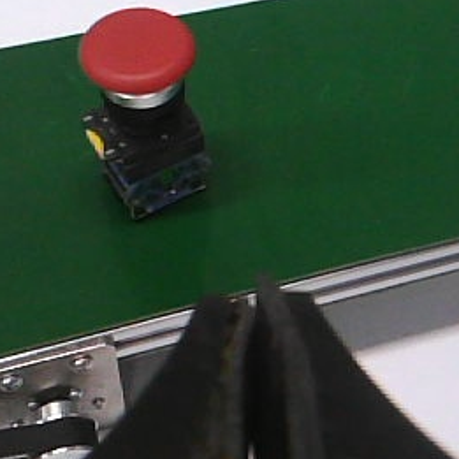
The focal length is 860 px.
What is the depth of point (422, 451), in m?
0.08
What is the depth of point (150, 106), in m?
0.29
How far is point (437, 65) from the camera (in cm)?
38.0
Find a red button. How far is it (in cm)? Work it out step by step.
Position in the image: (139, 50)
Opposite edges: (80, 51), (194, 51)
Span in pixels = 194 - 80 = 114 px
Real span ≈ 3.7 cm
Depth = focal length * real span / span in pixels = 860 * 3.7 / 114 = 27.9 cm
